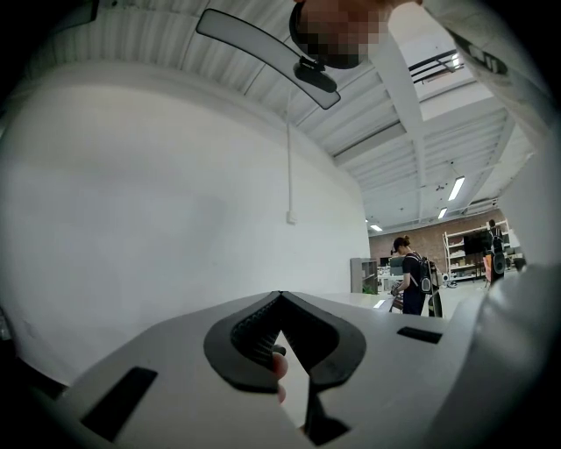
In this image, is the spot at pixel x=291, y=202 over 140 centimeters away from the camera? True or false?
false
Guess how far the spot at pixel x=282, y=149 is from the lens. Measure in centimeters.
115.1 centimeters
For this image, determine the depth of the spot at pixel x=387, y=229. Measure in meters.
5.187 meters
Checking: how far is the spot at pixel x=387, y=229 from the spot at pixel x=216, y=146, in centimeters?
701.0 centimeters
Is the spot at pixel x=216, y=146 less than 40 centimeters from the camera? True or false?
false
